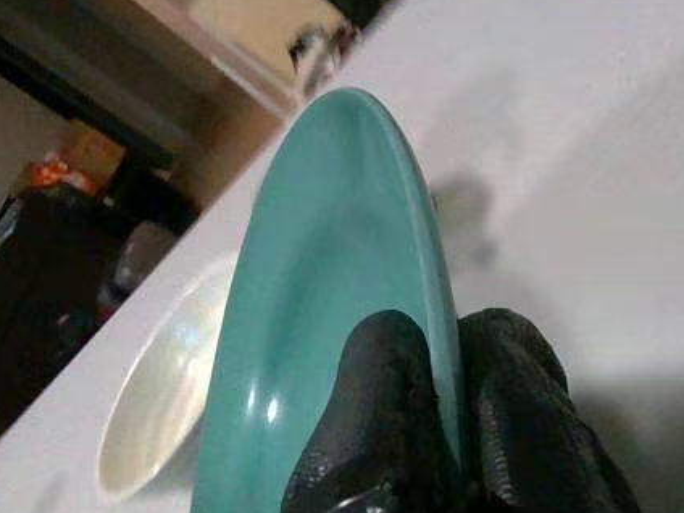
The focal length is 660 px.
Relative to the camera, is the point at x=599, y=270 nearer than the point at x=470, y=187?
[a] Yes
[b] No
=> a
Of the two, the point at x=262, y=271 and the point at x=668, y=439, which is closest to the camera?
[a] the point at x=262, y=271
[b] the point at x=668, y=439
=> b
From where this photo was taken, how far away is the point at x=292, y=263?
[a] 49.5 inches
[b] 15.4 inches
[c] 27.6 inches
[d] 8.6 inches
=> d
Which is nearer to the camera, would you say: the point at x=636, y=39 or the point at x=675, y=120?
[a] the point at x=675, y=120
[b] the point at x=636, y=39
=> a
Next, the distance between the point at x=636, y=39 and the point at x=262, y=271.
[a] 2.7 inches
[b] 4.5 inches
[c] 7.5 inches
[d] 12.5 inches
=> c
